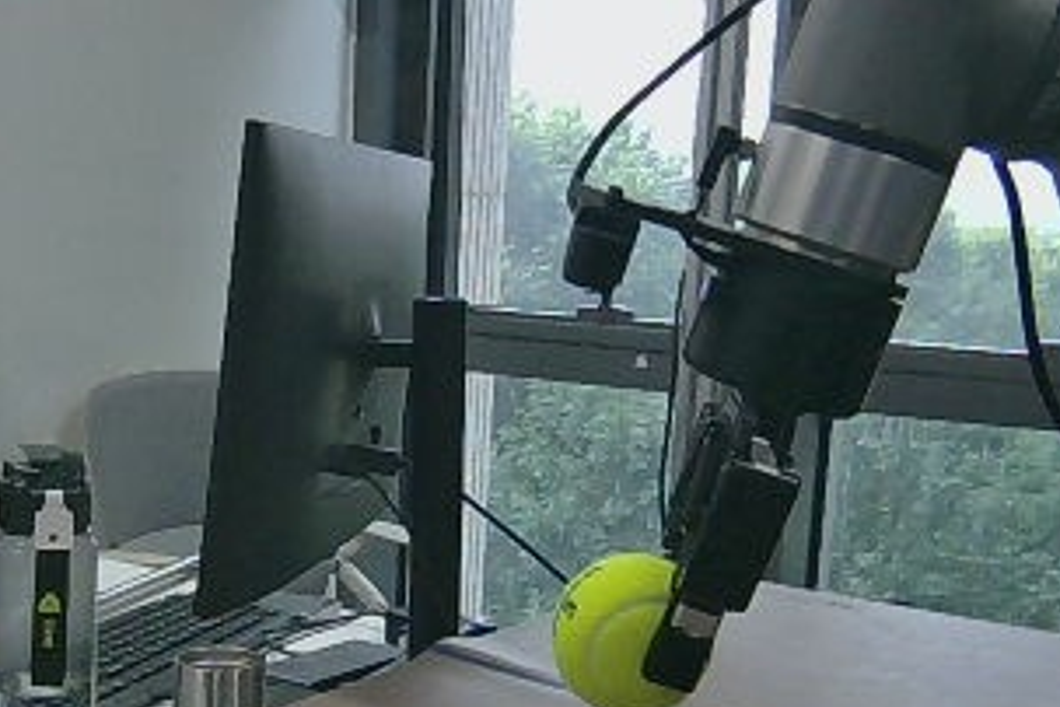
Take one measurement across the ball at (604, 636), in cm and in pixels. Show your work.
Actual span ≈ 4.0 cm
Edge pixels: (553, 641), (654, 633)
Span in pixels = √((654 - 553)² + (641 - 633)²) = 101 px
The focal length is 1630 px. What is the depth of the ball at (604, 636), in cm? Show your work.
Distance = focal length × actual span / span in pixels = 1630 × 4.0 / 101 = 64.6 cm
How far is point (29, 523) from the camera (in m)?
1.021
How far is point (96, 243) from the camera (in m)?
2.556
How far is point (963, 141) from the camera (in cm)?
57.8
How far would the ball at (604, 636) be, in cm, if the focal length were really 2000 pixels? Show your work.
Distance = focal length × actual span / span in pixels = 2000 × 4.0 / 101 = 79.2 cm
